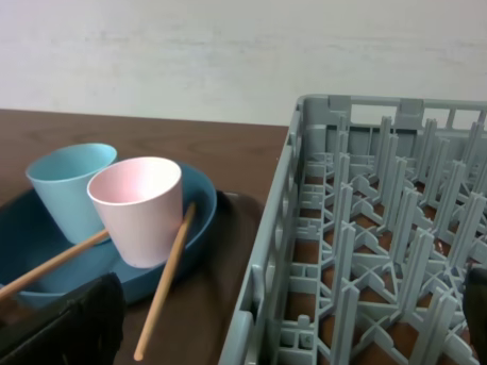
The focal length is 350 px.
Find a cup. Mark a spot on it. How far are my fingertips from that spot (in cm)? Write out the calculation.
Where the fingertips would meet: pixel (285, 302), depth ≈ 9.5 cm
Cup: pixel (136, 187), depth ≈ 32.8 cm
Forward = object depth - fingertip depth = 32.8 - 9.5 = 23.3 cm
Right of the fingertips ≈ -14.2 cm
Down from the fingertips ≈ -2.3 cm
Distance = √(forward² + right² + down²) = √(23.3² + (-14.2)² + (-2.3)²) = 27.4 cm
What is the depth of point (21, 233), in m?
0.33
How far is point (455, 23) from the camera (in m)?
0.51
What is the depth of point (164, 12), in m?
0.56
